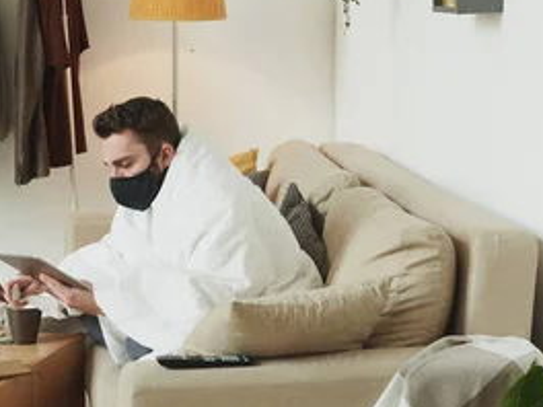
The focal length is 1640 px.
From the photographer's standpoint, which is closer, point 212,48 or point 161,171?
point 161,171

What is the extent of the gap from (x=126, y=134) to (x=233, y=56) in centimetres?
215

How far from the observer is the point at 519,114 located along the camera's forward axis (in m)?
4.02

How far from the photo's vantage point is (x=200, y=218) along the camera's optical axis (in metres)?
4.19

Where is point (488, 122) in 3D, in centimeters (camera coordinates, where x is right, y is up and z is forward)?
(57, 21, 426)

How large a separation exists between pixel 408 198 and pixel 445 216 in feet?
1.23

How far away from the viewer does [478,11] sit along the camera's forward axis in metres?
4.15

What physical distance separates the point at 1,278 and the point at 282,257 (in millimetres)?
2626

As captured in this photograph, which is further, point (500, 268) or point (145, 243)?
point (145, 243)

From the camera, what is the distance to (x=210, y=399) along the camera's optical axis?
3.55 m

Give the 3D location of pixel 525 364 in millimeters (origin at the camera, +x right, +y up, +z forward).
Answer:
(555, -353, 3567)

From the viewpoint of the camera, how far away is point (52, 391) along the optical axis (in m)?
4.29

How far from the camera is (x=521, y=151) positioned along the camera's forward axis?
13.1 feet

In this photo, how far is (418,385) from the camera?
3499mm

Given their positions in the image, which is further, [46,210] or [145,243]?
[46,210]

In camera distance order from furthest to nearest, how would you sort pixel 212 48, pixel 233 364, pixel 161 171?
pixel 212 48, pixel 161 171, pixel 233 364

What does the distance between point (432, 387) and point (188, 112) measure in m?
3.17

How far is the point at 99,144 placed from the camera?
21.2ft

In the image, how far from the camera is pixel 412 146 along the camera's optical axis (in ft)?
16.7

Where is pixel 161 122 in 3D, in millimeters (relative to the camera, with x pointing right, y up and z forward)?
(-293, 216, 4394)

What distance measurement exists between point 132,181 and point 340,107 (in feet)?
7.02

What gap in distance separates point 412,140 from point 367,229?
103 centimetres

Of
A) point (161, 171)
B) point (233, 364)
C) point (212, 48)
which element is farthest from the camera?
point (212, 48)
